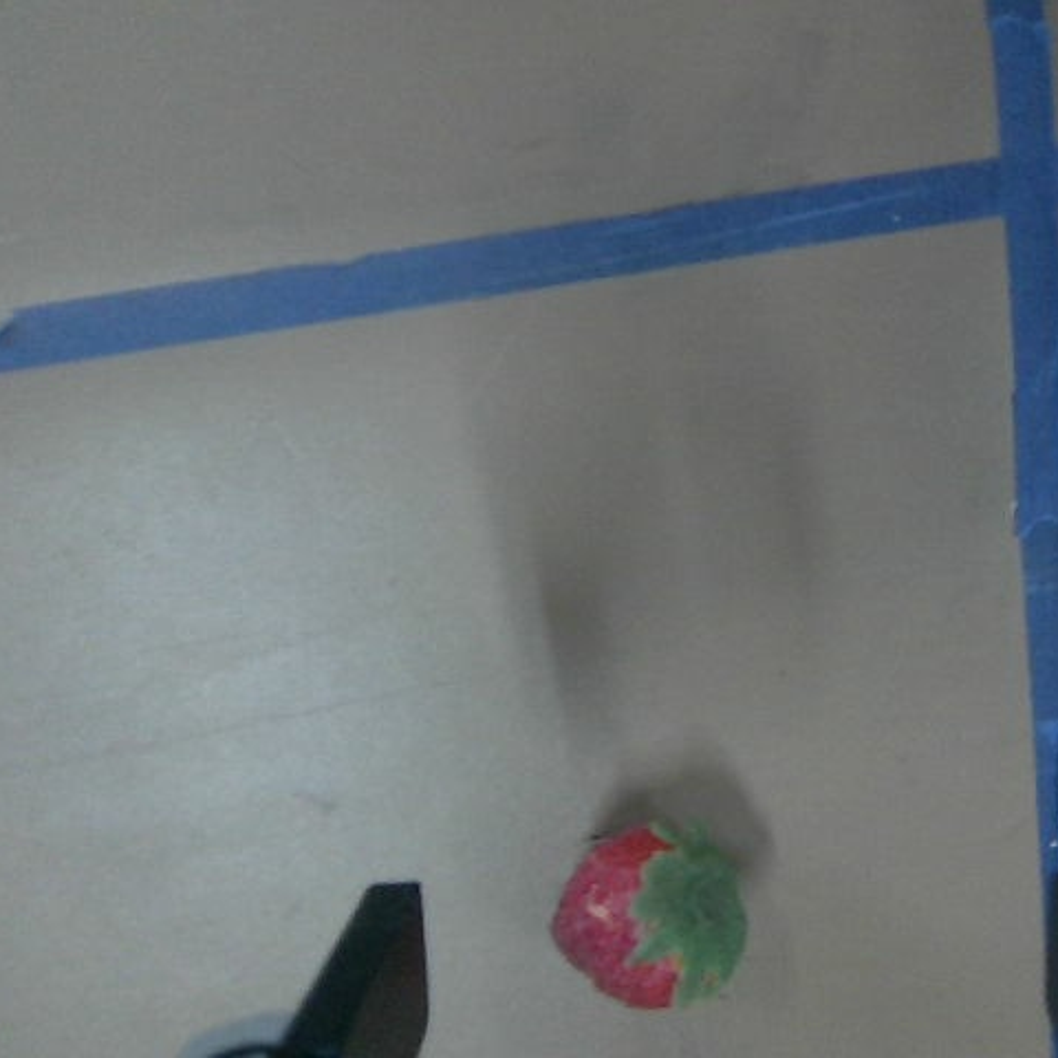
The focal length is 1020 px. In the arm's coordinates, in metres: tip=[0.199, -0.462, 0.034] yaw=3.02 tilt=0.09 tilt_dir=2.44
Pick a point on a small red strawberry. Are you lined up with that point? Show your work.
Small red strawberry: at (651, 920)
Going straight down, the gripper lands at: (700, 800)
Gap right in the image: about -0.012 m
Gap up in the image: about -0.010 m
Image right, in the arm's axes = (cos(yaw), sin(yaw)) = (cos(3.02), sin(3.02)) = (-0.993, 0.121)
Image up, in the arm's axes = (-sin(yaw), cos(yaw)) = (-0.121, -0.993)
Move = gap right * image right + gap up * image up = -0.012 * (-0.993, 0.121) + (-0.010) * (-0.121, -0.993) = (0.013, 0.008) m
New position = tip + move = (0.199, -0.462) + (0.013, 0.008) = (0.212, -0.454) m
Length of the move = sqrt(0.013^2 + 0.008^2) = 0.015 m
Lined up (within 0.02 m)? 0.015 < 0.02, so yes
